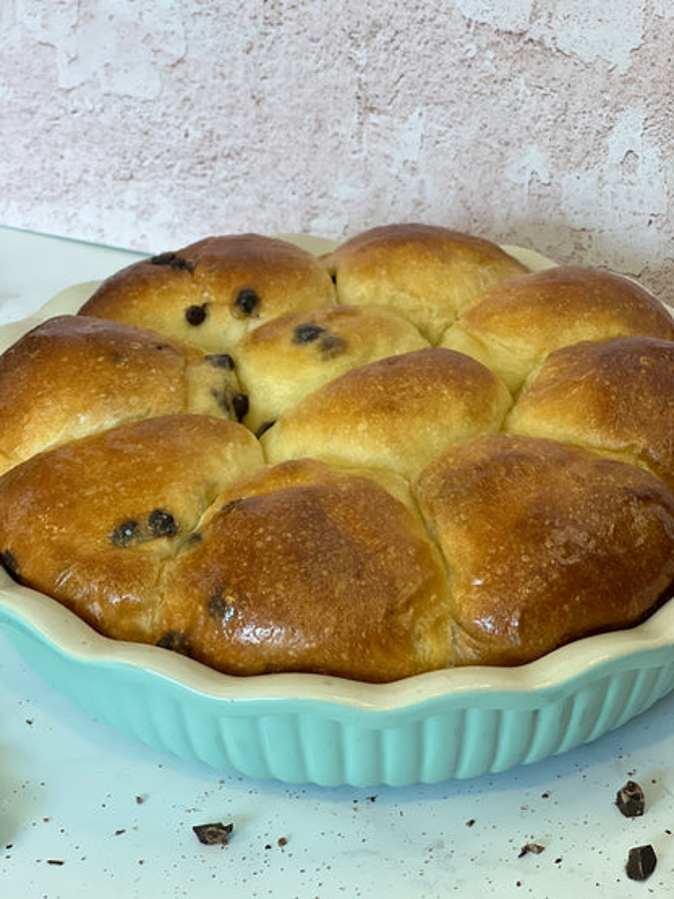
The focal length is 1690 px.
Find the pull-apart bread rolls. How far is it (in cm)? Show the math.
Pixel: (214, 290)
Edges: (81, 310), (328, 274)
Size in the image = sqrt((328 - 81)**2 + (310 - 274)**2) = 250 px
Actual size ~ 9.5 cm
Distance from the camera = focal length * actual size / size in the image = 1690 * 9.5 / 250 = 64.2 cm
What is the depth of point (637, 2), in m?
0.70
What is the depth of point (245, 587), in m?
0.50
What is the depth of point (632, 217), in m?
0.75
